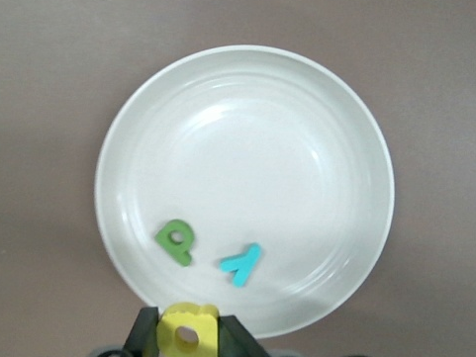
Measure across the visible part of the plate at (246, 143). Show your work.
Real size ≈ 19.7 cm
Edge pixels: (103, 146), (389, 226)
Apparent size = √((389 − 103)² + (226 − 146)²) = 297 px
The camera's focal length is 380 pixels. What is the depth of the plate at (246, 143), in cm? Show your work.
Distance = focal length × real size ÷ apparent size = 380 × 19.7 ÷ 297 = 25.2 cm
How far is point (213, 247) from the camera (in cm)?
28.4
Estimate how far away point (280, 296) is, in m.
0.282
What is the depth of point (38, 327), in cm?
30.6
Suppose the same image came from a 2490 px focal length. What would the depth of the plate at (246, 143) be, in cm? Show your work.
Distance = focal length × real size ÷ apparent size = 2490 × 19.7 ÷ 297 = 165.2 cm
